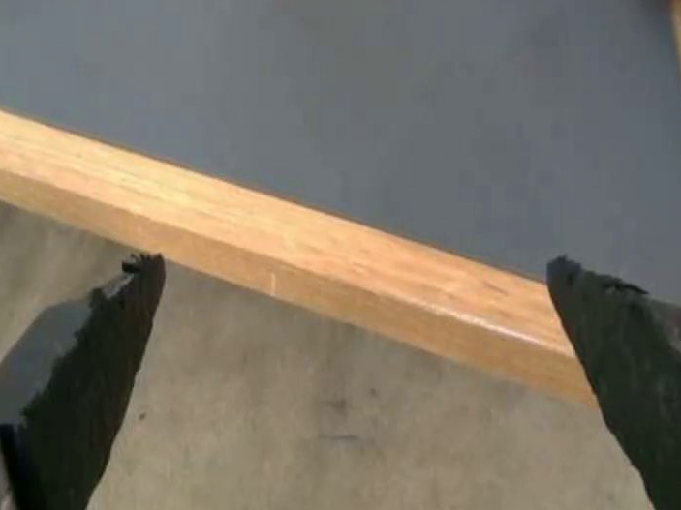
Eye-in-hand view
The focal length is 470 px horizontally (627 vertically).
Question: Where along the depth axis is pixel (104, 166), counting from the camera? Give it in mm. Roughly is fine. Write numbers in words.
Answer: Two hundred sixty-five millimetres

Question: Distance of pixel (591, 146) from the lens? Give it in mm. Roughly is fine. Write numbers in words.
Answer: Two hundred seventy-six millimetres

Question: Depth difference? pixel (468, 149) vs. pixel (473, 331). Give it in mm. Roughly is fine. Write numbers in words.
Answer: Forty-nine millimetres

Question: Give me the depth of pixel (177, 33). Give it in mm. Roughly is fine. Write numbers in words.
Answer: Three hundred thirty-one millimetres

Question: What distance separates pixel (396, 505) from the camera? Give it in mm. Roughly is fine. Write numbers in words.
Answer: Nine hundred nineteen millimetres

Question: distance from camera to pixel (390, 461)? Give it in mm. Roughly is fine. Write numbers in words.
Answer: Nine hundred sixty millimetres

